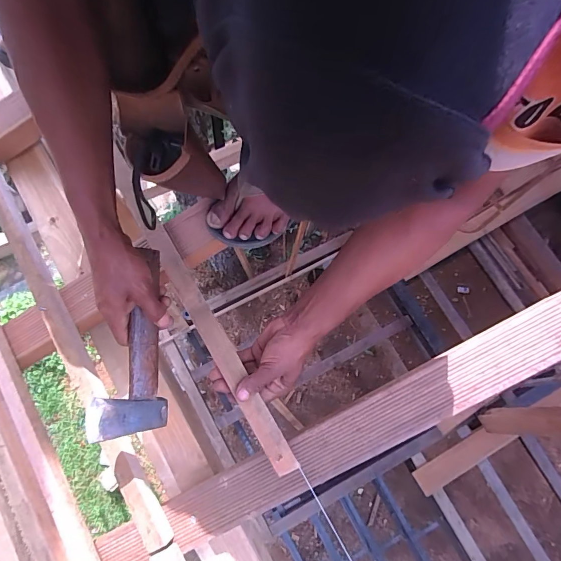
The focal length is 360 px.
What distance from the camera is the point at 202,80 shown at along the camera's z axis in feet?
1.350

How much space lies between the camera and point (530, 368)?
46.4 centimetres

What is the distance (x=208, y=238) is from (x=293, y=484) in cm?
38.3

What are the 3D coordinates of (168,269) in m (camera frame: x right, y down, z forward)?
(-0.163, -0.012, 0.521)

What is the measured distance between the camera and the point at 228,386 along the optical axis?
47.5cm

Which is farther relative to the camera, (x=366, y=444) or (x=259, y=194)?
(x=259, y=194)

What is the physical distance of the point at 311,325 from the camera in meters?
0.454

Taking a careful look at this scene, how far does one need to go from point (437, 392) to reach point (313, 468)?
0.190 m

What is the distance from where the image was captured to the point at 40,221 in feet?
2.178

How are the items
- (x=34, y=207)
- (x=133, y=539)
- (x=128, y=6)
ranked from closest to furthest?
(x=128, y=6), (x=133, y=539), (x=34, y=207)

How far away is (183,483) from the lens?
1.707 ft

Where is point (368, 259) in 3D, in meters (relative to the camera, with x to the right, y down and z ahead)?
(0.100, -0.020, 0.430)

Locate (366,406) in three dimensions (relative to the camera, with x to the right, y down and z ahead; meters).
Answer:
(0.116, 0.172, 0.477)

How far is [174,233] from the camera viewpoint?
1.843ft

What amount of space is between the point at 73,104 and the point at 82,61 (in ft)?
0.121

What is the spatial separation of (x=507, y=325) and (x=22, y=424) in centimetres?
69.3

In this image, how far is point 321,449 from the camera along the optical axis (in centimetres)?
46.7

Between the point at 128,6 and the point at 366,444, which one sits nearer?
the point at 128,6

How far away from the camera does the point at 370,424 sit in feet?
1.548

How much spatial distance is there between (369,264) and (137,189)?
0.298 metres

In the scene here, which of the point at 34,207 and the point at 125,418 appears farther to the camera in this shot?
the point at 34,207

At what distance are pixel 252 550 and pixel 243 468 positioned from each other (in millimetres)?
148

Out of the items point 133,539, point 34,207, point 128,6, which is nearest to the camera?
point 128,6
